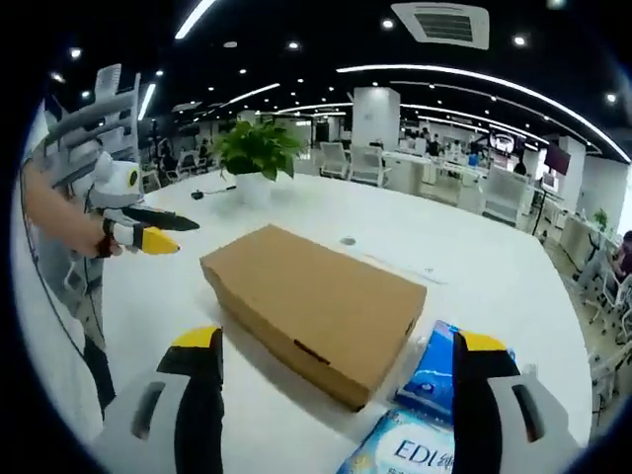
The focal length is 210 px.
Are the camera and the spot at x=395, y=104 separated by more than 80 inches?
yes

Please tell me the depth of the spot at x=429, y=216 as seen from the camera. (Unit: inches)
approx. 28.5 inches

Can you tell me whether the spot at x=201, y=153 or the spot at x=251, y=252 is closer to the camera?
the spot at x=251, y=252

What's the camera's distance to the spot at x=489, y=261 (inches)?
approx. 18.0 inches

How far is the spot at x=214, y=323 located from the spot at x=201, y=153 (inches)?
approx. 255.9 inches

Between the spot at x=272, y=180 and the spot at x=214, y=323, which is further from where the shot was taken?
the spot at x=272, y=180

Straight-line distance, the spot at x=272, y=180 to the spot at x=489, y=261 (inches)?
approx. 29.4 inches

